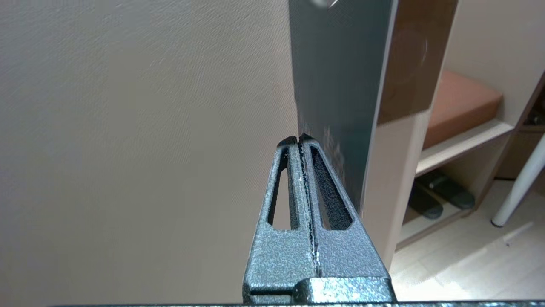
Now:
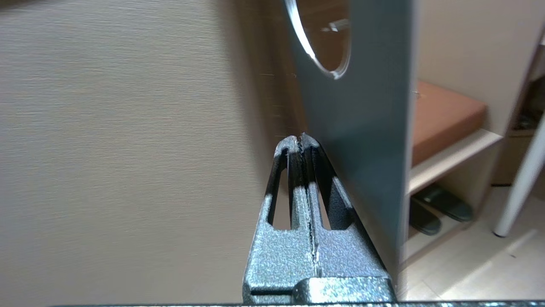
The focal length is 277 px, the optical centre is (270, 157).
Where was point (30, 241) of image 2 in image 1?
[126, 141]
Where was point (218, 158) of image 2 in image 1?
[289, 86]
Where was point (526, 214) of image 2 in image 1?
[525, 208]
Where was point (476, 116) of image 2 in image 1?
[490, 106]
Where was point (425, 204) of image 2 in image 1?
[428, 189]
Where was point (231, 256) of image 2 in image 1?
hidden
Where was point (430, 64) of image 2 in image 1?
[451, 51]
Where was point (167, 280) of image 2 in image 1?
[223, 201]
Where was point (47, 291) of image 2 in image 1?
[128, 192]
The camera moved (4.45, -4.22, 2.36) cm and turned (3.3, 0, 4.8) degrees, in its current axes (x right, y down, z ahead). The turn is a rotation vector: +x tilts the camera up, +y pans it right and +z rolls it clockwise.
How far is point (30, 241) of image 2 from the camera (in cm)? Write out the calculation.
In image 1: (126, 141)
Lens distortion: small
Without the rotation = (126, 141) rotated by (-3.3, 0, -4.8) degrees = (126, 169)
Shift in x = 126 − 30 = 96 px
Pixels from centre = 126 − 270 = -144 px
Depth = (focal length × move right − pixels from centre × move ahead) ÷ shift = (277 × 4.45 − (-144) × 2.36) ÷ 96 = (1232.65 − (-339.84)) ÷ 96 = 1572.49 ÷ 96 = 16.4 cm
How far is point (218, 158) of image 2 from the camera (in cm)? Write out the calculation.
In image 1: (289, 86)
Lens distortion: small
Without the rotation = (289, 86) rotated by (-3.3, 0, -4.8) degrees = (283, 101)
Shift in x = 283 − 218 = 65 px
Pixels from centre = 283 − 270 = 13 px
Depth = (focal length × move right − pixels from centre × move ahead) ÷ shift = (277 × 4.45 − 13 × 2.36) ÷ 65 = (1232.65 − 30.68) ÷ 65 = 1201.97 ÷ 65 = 18.5 cm
